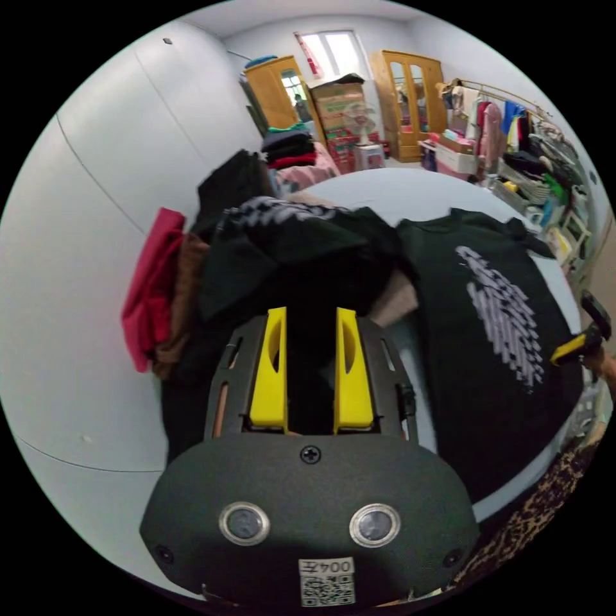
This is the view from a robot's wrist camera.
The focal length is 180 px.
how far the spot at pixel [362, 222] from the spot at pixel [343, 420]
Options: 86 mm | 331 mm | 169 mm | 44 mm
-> 331 mm
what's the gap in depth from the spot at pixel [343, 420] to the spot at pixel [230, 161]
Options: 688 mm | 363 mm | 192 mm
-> 363 mm
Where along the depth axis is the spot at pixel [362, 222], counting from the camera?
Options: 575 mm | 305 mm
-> 305 mm
